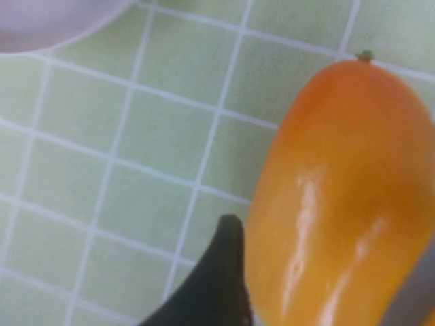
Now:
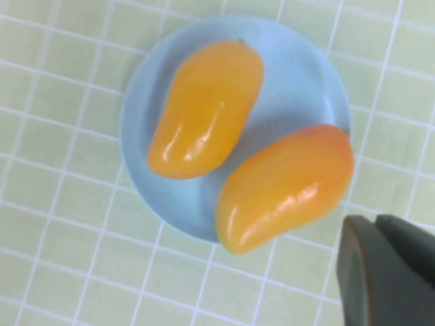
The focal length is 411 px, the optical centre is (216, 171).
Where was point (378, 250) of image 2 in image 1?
on the gripper
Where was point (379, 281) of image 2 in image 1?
on the gripper
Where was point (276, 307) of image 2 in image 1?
out of view
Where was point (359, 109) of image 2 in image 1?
out of view
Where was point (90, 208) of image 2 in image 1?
out of view
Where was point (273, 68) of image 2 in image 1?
out of view
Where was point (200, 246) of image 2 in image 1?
out of view
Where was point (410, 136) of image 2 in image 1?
out of view
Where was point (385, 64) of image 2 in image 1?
out of view
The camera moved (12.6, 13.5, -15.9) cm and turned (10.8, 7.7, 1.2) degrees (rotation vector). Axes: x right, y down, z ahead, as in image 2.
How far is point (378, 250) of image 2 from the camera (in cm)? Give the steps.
Match in image 1: it moves with the camera, so can't triangulate
Estimated depth ≈ 9.4 cm
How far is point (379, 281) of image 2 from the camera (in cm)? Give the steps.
Match in image 1: it moves with the camera, so can't triangulate
Estimated depth ≈ 8.1 cm
